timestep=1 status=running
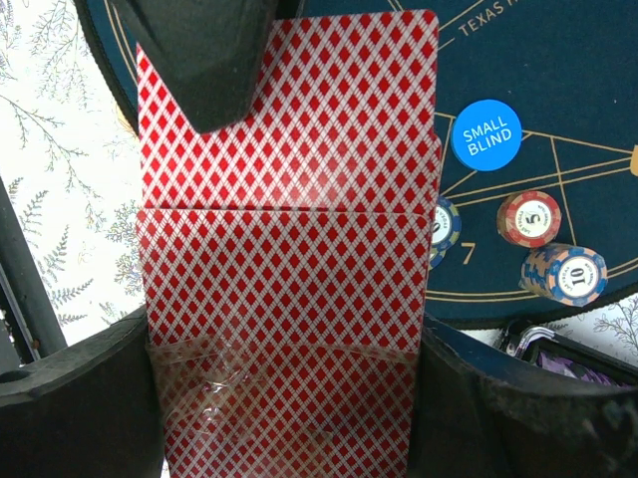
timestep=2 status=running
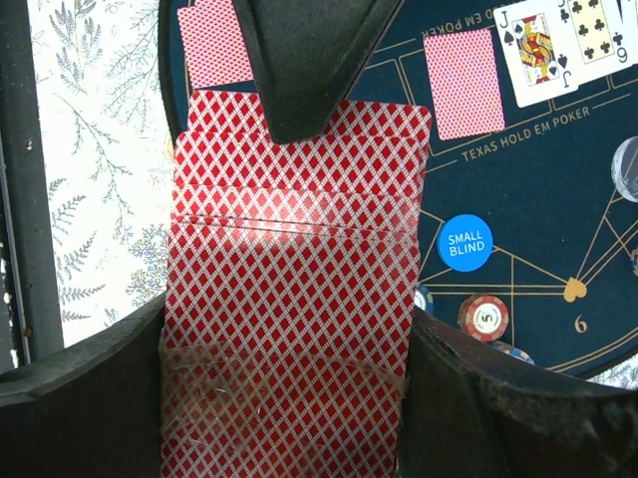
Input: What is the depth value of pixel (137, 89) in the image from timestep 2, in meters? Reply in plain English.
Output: The camera's distance to pixel (137, 89) in the image from timestep 2 comes out to 0.329 meters.
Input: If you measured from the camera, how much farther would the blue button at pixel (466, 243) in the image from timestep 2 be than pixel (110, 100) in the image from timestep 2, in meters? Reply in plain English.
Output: Depth-wise, the blue button at pixel (466, 243) in the image from timestep 2 exceeds pixel (110, 100) in the image from timestep 2 by 0.063 meters.
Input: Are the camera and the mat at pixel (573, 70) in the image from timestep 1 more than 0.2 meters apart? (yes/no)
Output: yes
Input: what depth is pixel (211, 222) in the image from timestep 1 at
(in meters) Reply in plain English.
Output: Pixel (211, 222) in the image from timestep 1 is at a depth of 0.090 meters.
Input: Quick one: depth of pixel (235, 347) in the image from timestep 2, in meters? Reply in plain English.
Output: The image puts pixel (235, 347) in the image from timestep 2 at a depth of 0.109 meters.
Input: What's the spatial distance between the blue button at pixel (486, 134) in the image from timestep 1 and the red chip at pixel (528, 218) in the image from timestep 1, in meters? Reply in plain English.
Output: distance from the blue button at pixel (486, 134) in the image from timestep 1 to the red chip at pixel (528, 218) in the image from timestep 1 is roughly 0.067 meters
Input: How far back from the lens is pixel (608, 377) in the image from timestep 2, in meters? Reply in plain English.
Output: The image puts pixel (608, 377) in the image from timestep 2 at a depth of 0.434 meters.
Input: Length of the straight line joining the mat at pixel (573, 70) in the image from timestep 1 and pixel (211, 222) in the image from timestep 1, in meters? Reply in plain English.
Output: The mat at pixel (573, 70) in the image from timestep 1 and pixel (211, 222) in the image from timestep 1 sit about 0.334 meters from each other.
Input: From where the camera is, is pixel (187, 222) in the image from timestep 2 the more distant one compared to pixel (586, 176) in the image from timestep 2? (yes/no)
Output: no
